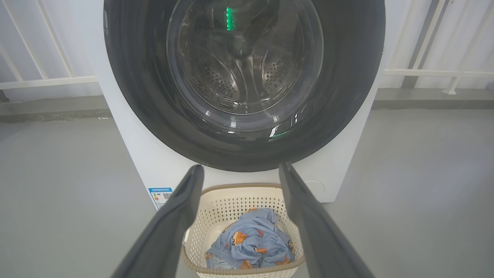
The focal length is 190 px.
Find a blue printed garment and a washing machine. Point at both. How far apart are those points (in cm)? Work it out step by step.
Blue printed garment: pixel (252, 245), depth ≈ 41.9 cm
Washing machine: pixel (278, 108), depth ≈ 44.3 cm
Difference across the image ≈ 31.0 cm
Depth difference = 44.3 - 41.9 = 2.4 cm
Total distance = sqrt(difference across the image^2 + depth difference^2) = sqrt(31.0^2 + 2.4^2) = 31.1 cm
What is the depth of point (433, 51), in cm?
115.3
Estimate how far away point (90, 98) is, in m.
1.169
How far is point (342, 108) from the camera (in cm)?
37.1
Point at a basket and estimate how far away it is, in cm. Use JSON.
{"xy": [227, 201], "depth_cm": 54.2}
